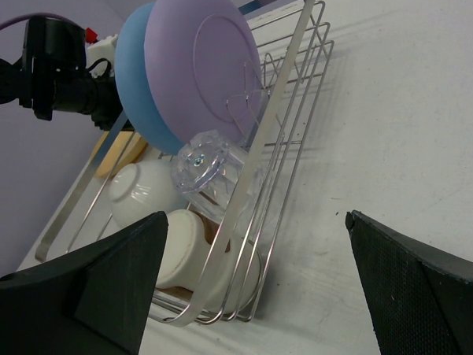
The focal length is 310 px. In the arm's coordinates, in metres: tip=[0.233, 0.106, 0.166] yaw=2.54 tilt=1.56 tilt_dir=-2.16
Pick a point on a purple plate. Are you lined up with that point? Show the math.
Purple plate: pixel (200, 43)
Spot straight below the gripper: (366, 295)
Error right in the picture ~ -0.072 m
Error up in the picture ~ 0.226 m
Picture right, in the arm's axes = (cos(yaw), sin(yaw)) = (cos(2.54), sin(2.54)) = (-0.824, 0.566)
Picture up, in the arm's axes = (-sin(yaw), cos(yaw)) = (-0.566, -0.824)
Move = error right * picture right + error up * picture up = -0.072 * (-0.824, 0.566) + 0.226 * (-0.566, -0.824) = (-0.069, -0.227) m
Target = tip + move = (0.233, 0.106) + (-0.069, -0.227) = (0.164, -0.121) m
Length of the move = sqrt((-0.069)**2 + (-0.227)**2) = 0.237 m
Lined up (within 0.02 m)? 0.237 >= 0.02, so no
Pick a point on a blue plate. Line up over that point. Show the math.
Blue plate: pixel (131, 83)
Spot straight below the gripper: (366, 295)
Error right in the picture ~ -0.149 m
Error up in the picture ~ 0.199 m
Picture right, in the arm's axes = (cos(yaw), sin(yaw)) = (cos(2.54), sin(2.54)) = (-0.824, 0.566)
Picture up, in the arm's axes = (-sin(yaw), cos(yaw)) = (-0.566, -0.824)
Move = error right * picture right + error up * picture up = -0.149 * (-0.824, 0.566) + 0.199 * (-0.566, -0.824) = (0.010, -0.248) m
Target = tip + move = (0.233, 0.106) + (0.010, -0.248) = (0.243, -0.142) m
Length of the move = sqrt(0.010**2 + (-0.248)**2) = 0.248 m
Lined up to begin with (within 0.02 m)? 0.248 >= 0.02, so no
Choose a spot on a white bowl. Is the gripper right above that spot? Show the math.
White bowl: pixel (142, 190)
Spot straight below the gripper: (366, 295)
Error right in the picture ~ -0.219 m
Error up in the picture ~ 0.140 m
Picture right, in the arm's axes = (cos(yaw), sin(yaw)) = (cos(2.54), sin(2.54)) = (-0.824, 0.566)
Picture up, in the arm's axes = (-sin(yaw), cos(yaw)) = (-0.566, -0.824)
Move = error right * picture right + error up * picture up = -0.219 * (-0.824, 0.566) + 0.140 * (-0.566, -0.824) = (0.101, -0.239) m
Target = tip + move = (0.233, 0.106) + (0.101, -0.239) = (0.334, -0.133) m
Length of the move = sqrt(0.101**2 + (-0.239)**2) = 0.259 m
Lined up (within 0.02 m)? 0.259 >= 0.02, so no
